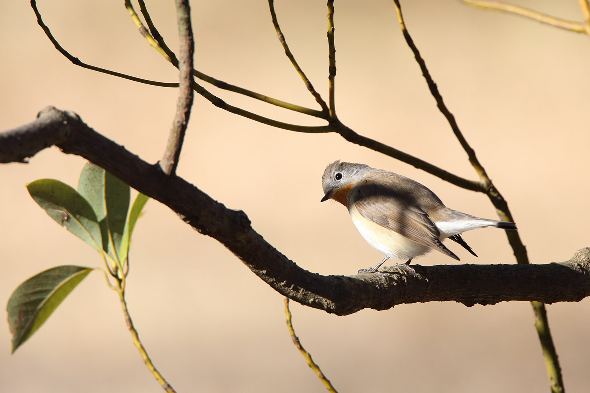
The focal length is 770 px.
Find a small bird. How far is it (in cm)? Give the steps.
Location: (398, 213)
Edges: (322, 181), (515, 229)
Size in the image = √((515 − 322)² + (229 − 181)²) = 199 px
Actual size ≈ 10.0 cm
Distance from the camera = focal length × actual size ÷ size in the image = 770 × 10.0 ÷ 199 = 38.7 cm
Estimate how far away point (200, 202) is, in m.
0.220
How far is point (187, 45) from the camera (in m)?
0.214
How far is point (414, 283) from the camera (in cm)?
28.7
